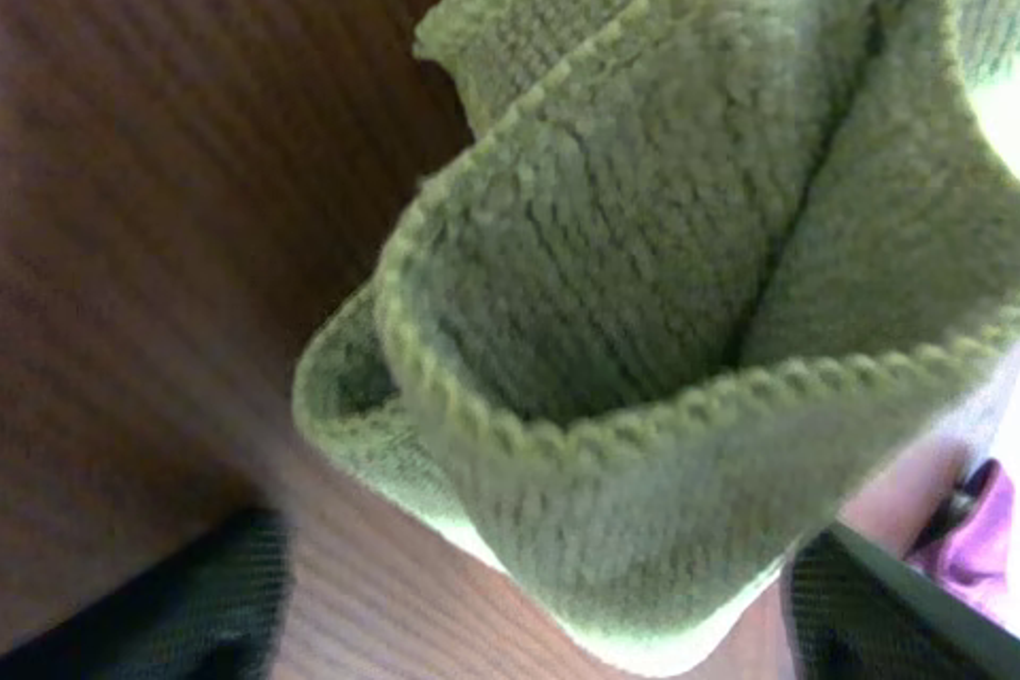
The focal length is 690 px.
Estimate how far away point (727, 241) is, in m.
0.078
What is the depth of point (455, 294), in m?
0.063
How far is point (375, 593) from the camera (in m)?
0.122
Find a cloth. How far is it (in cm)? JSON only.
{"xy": [719, 266], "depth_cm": 7.9}
